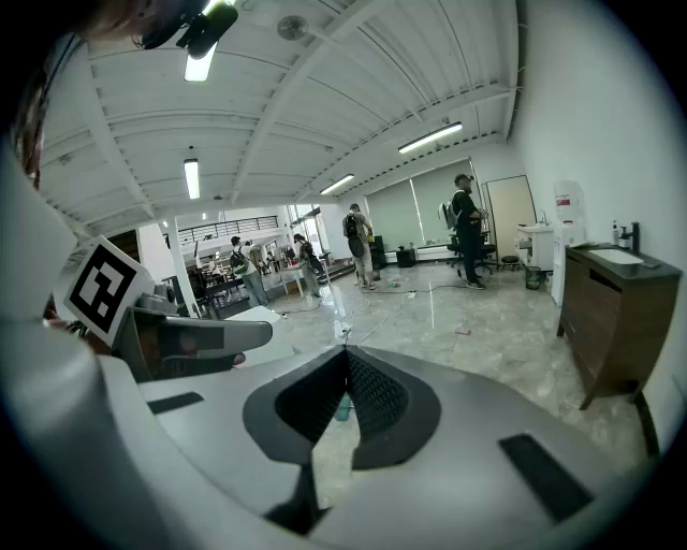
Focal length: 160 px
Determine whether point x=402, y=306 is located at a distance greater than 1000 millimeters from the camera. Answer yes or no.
Yes.
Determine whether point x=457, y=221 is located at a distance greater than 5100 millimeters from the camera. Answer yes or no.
No.
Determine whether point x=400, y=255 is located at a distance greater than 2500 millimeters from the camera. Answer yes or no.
Yes.
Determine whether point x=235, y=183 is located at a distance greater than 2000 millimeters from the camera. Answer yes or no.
Yes.
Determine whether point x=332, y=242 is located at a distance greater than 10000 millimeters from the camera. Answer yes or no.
No.
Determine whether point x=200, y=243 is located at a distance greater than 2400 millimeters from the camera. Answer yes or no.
Yes.
